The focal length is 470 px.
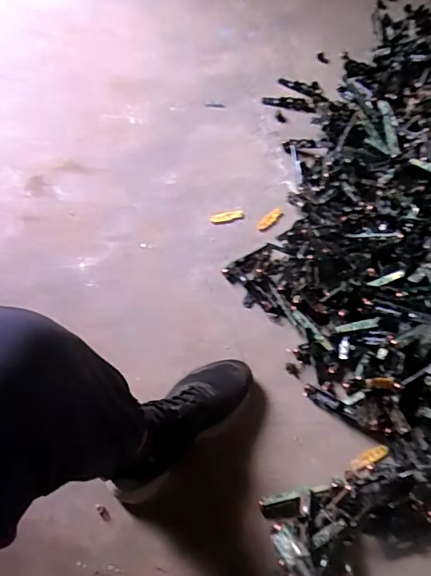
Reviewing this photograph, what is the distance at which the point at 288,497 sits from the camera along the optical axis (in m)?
0.64

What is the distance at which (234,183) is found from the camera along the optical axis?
2.973 ft

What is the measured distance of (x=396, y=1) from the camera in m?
1.01

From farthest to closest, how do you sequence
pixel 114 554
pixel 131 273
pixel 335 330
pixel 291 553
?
pixel 131 273 > pixel 335 330 > pixel 114 554 > pixel 291 553

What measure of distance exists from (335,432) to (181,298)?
13.01 inches

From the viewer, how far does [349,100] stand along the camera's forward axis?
915 millimetres

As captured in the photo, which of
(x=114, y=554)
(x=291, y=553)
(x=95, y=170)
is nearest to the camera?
(x=291, y=553)

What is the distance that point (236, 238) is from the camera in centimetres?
85.6

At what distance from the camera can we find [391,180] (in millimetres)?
762

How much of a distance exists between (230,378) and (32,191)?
21.18 inches

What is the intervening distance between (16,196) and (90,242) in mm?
180

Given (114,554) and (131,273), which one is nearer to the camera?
(114,554)

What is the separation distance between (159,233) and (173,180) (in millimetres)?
122

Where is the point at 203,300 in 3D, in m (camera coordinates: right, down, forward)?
(-0.017, 0.024, 0.797)

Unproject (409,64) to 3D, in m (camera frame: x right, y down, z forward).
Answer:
(0.364, -0.412, 0.876)

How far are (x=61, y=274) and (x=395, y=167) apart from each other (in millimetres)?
596

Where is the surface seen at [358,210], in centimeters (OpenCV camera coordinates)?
(24.6, -13.0, 78.8)

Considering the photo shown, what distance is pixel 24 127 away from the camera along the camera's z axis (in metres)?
1.06

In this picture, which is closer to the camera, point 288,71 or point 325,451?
point 325,451

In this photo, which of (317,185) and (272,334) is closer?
(272,334)

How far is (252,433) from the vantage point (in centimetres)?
65.9

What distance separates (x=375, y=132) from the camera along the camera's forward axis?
0.81 meters

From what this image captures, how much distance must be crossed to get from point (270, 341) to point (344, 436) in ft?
0.62
